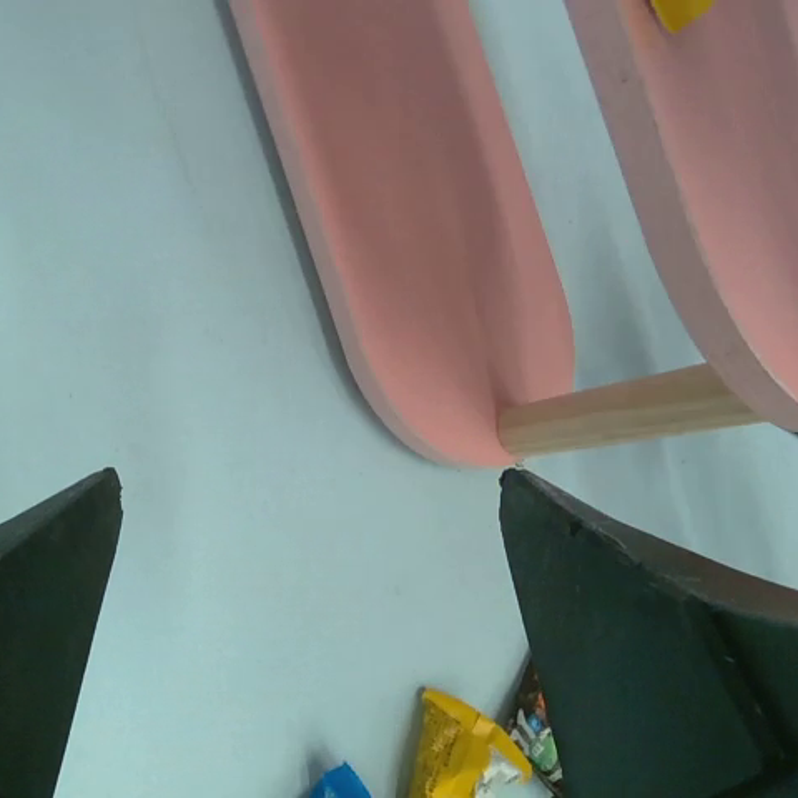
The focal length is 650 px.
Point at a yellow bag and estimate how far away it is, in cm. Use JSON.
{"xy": [459, 735], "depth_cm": 32.9}
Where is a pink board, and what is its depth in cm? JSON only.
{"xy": [418, 215], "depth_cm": 36.9}
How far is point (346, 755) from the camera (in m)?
0.317
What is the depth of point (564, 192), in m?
0.498
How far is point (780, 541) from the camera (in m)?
0.585
